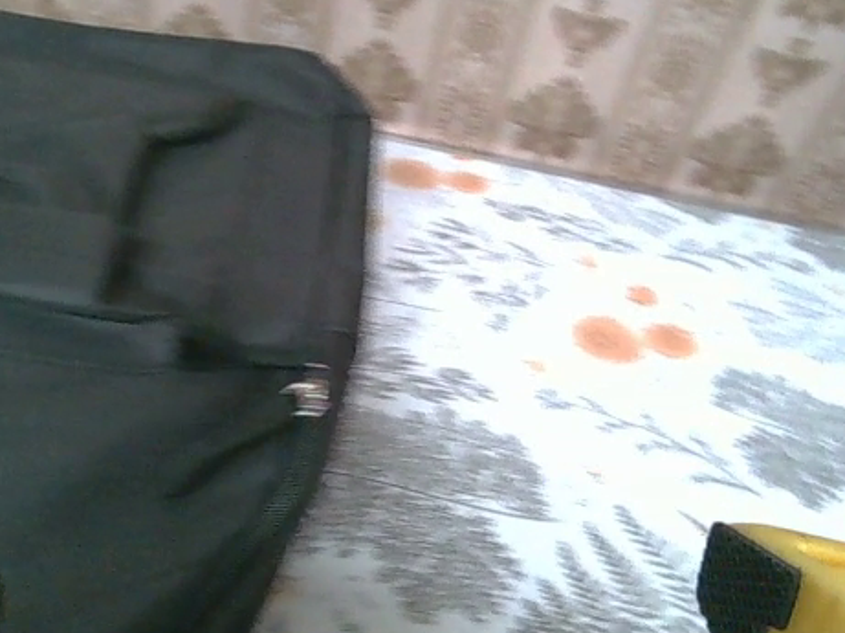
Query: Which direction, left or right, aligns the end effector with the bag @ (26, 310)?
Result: Left.
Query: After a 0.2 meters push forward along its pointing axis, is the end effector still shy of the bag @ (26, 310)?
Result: No.
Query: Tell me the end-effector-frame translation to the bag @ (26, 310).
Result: 0.108 meters left / 0.036 meters down / 0.149 meters forward.
